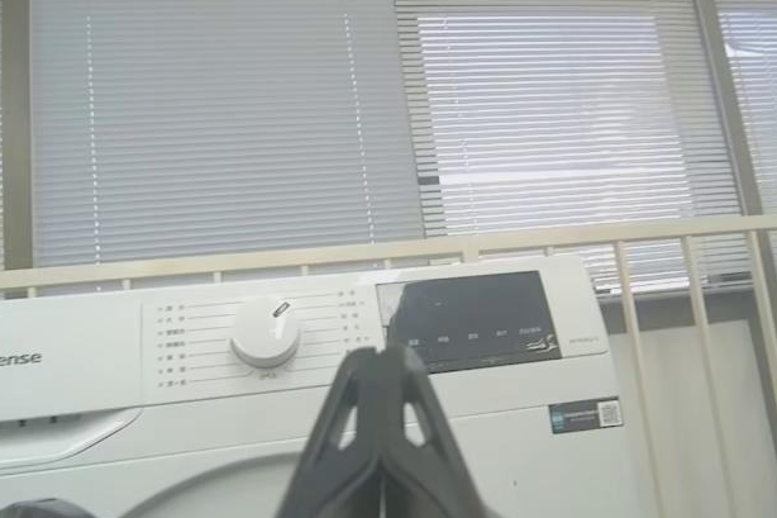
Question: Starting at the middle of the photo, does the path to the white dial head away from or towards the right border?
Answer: away from

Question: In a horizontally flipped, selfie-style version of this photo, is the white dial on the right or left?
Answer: right

